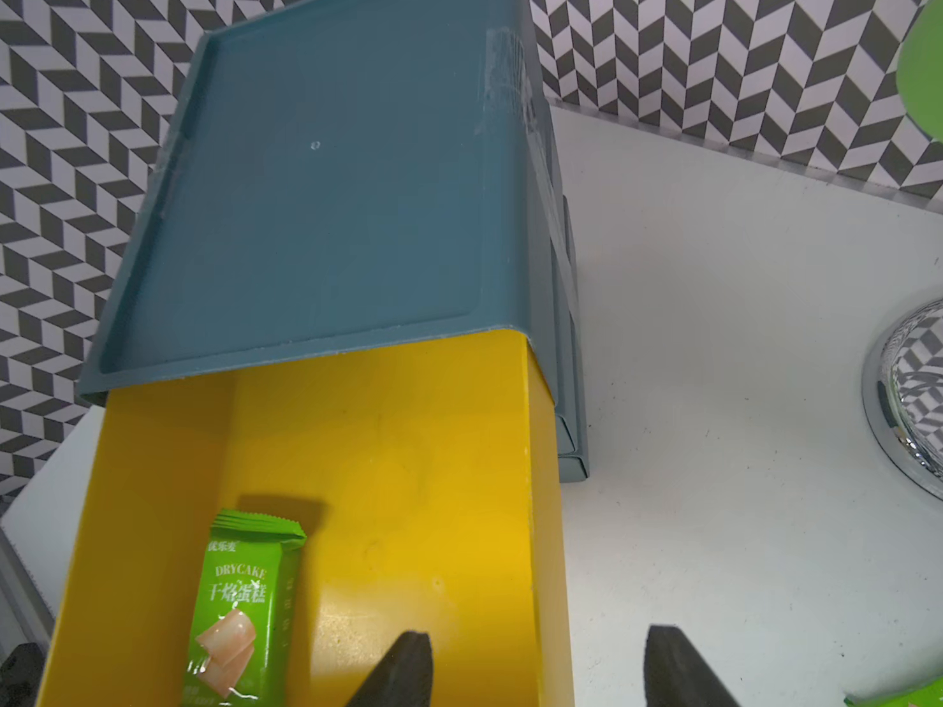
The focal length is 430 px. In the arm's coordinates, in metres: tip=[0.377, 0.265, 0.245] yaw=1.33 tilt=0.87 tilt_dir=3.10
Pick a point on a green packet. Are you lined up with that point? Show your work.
Green packet: at (245, 616)
Going straight down, the gripper lands at: (530, 624)
Offset right in the picture ≈ -0.137 m
Offset up in the picture ≈ -0.005 m
Picture right, in the arm's axes = (cos(yaw), sin(yaw)) = (cos(1.33), sin(1.33)) = (0.238, 0.971)
Picture up, in the arm's axes = (-sin(yaw), cos(yaw)) = (-0.971, 0.238)
Move = offset right × picture right + offset up × picture up = -0.137 × (0.238, 0.971) + (-0.005) × (-0.971, 0.238) = (-0.028, -0.134) m
Goal = tip + move = (0.377, 0.265) + (-0.028, -0.134) = (0.349, 0.131) m
Length of the move = √((-0.028)² + (-0.134)²) = 0.137 m
Lined up (within 0.02 m)? 0.137 ≥ 0.02, so no
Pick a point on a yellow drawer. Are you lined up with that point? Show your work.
Yellow drawer: at (417, 465)
Going straight down, the gripper lands at: (530, 624)
Offset right in the picture ≈ -0.061 m
Offset up in the picture ≈ 0.058 m
Picture right, in the arm's axes = (cos(yaw), sin(yaw)) = (cos(1.33), sin(1.33)) = (0.238, 0.971)
Picture up, in the arm's axes = (-sin(yaw), cos(yaw)) = (-0.971, 0.238)
Move = offset right × picture right + offset up × picture up = -0.061 × (0.238, 0.971) + 0.058 × (-0.971, 0.238) = (-0.071, -0.045) m
Goal = tip + move = (0.377, 0.265) + (-0.071, -0.045) = (0.306, 0.220) m
Length of the move = √((-0.071)² + (-0.045)²) = 0.084 m
Lined up (within 0.02 m)? 0.084 ≥ 0.02, so no
